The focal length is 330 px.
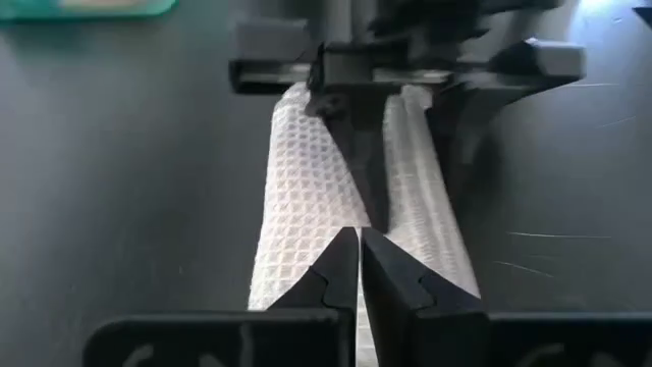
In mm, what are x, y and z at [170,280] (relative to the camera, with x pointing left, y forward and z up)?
(85, 176, -51)

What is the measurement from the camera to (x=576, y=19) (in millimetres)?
310

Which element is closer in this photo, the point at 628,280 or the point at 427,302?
the point at 427,302

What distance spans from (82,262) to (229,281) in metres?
0.090

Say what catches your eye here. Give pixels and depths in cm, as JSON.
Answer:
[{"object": "cloth", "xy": [305, 194], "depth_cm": 16.3}]

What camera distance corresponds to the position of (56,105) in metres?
0.285

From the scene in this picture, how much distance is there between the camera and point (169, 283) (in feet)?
0.577

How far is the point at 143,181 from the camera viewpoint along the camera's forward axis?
0.728 ft

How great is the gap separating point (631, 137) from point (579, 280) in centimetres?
12.2

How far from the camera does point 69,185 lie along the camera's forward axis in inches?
8.88

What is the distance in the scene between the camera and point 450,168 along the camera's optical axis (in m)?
0.210

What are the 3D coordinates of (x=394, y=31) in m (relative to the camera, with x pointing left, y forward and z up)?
(-0.031, 0.155, 0.073)

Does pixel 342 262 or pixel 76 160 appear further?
pixel 76 160

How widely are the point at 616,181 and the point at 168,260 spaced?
26.6cm

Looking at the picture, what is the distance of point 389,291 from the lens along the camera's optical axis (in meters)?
0.070

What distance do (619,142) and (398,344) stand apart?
0.238 m

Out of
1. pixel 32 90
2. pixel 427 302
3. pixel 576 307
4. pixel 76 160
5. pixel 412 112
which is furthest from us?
pixel 32 90

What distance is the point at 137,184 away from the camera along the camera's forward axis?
0.727ft
